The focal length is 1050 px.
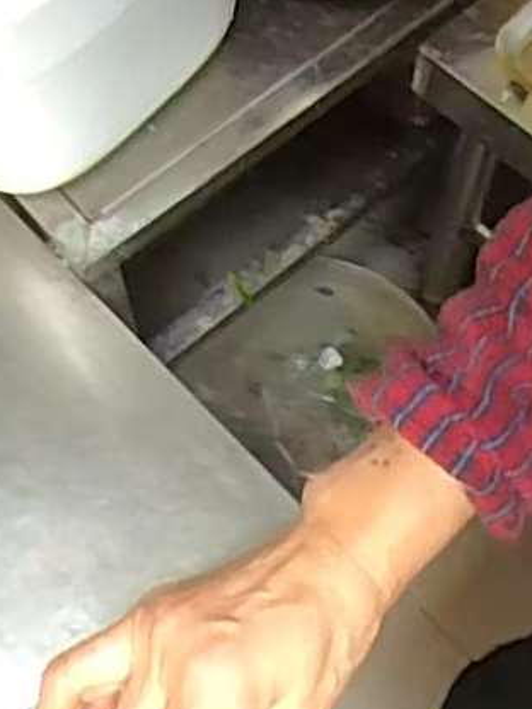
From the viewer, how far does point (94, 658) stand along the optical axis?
1.304 ft

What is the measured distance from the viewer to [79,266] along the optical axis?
2.204 feet

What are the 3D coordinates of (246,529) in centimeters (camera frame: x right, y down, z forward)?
(-1.2, 10.1, 61.8)

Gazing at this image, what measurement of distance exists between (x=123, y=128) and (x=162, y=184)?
0.149 feet

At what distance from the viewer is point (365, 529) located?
1.338ft

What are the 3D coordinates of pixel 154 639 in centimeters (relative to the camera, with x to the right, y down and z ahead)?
(-4.1, 10.3, 38.8)

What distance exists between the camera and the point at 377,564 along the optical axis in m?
0.406

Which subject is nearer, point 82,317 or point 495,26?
point 82,317

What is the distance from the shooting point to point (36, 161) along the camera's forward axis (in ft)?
2.097

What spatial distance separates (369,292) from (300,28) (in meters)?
0.466

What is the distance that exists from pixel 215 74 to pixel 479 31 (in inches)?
7.92

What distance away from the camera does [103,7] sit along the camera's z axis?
556 mm

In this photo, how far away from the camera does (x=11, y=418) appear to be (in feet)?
2.104

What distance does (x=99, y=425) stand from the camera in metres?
0.636

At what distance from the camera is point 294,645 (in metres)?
0.384

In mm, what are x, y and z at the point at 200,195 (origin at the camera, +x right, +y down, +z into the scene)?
(-44, -107, 701)

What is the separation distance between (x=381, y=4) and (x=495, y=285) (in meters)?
0.415

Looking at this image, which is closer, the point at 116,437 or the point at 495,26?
the point at 116,437

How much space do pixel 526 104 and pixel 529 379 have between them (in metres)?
0.398

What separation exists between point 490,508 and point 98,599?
0.900 feet
